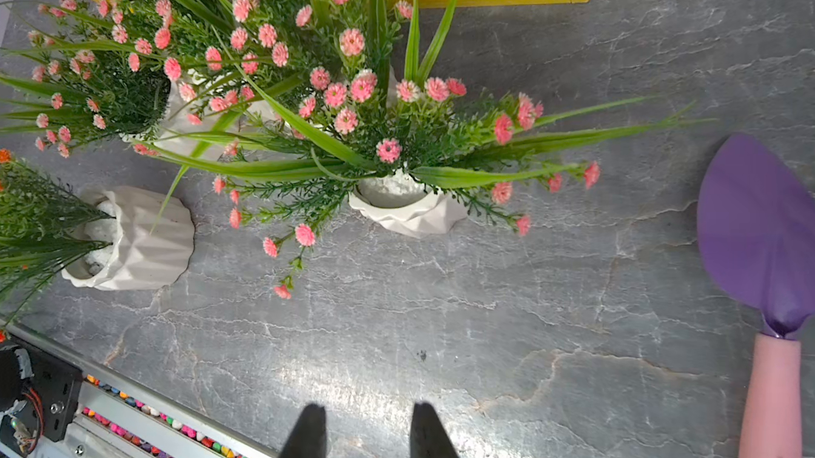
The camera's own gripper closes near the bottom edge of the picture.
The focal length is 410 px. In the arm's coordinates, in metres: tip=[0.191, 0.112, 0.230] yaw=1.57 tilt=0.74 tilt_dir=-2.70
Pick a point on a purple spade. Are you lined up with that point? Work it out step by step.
Purple spade: at (766, 240)
Spot straight below the gripper: (477, 332)
Error right in the image ≈ 0.160 m
Error up in the image ≈ 0.055 m
Image right, in the arm's axes = (cos(yaw), sin(yaw)) = (cos(1.57), sin(1.57)) = (0.001, 1.000)
Image up, in the arm's axes = (-sin(yaw), cos(yaw)) = (-1.000, 0.001)
Move = error right · image right + error up · image up = 0.160 · (0.001, 1.000) + 0.055 · (-1.000, 0.001) = (-0.055, 0.160) m
New position = tip + move = (0.191, 0.112) + (-0.055, 0.160) = (0.136, 0.272) m
Length of the move = √((-0.055)² + 0.160²) = 0.169 m
Lined up (within 0.02 m)? 0.169 ≥ 0.02, so no
